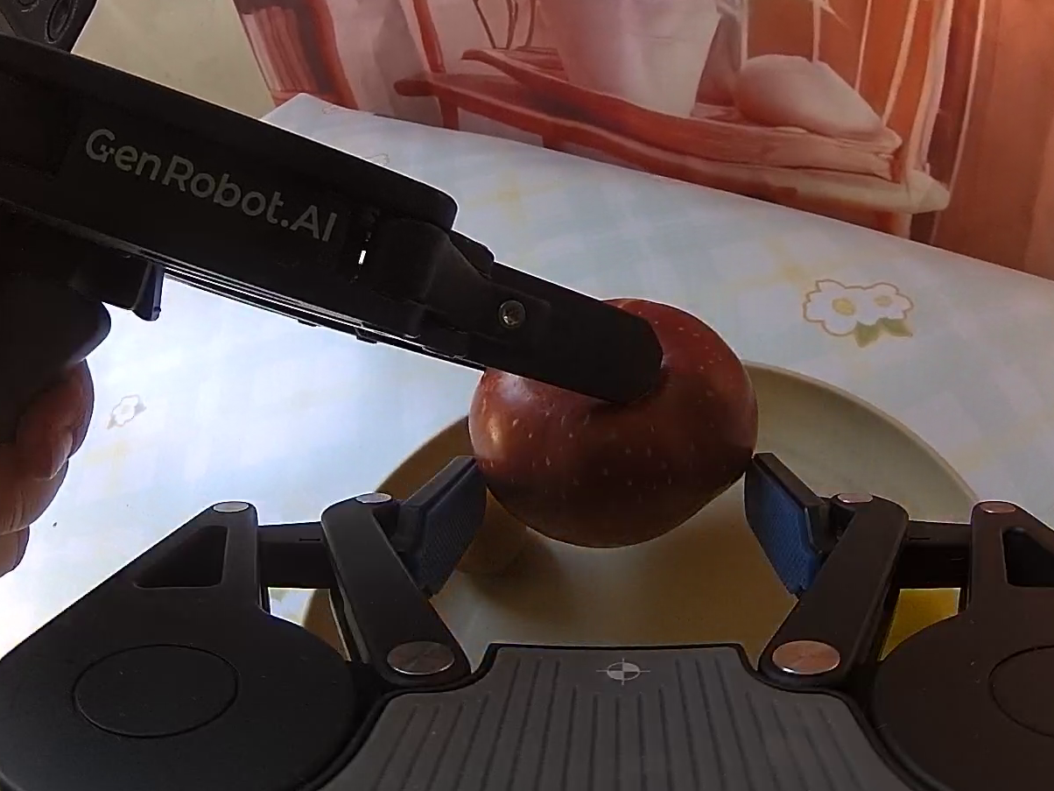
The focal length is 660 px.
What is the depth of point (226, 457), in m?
0.235
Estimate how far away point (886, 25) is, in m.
0.306
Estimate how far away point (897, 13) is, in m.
0.299
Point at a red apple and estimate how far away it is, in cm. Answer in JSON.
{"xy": [584, 469], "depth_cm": 11.8}
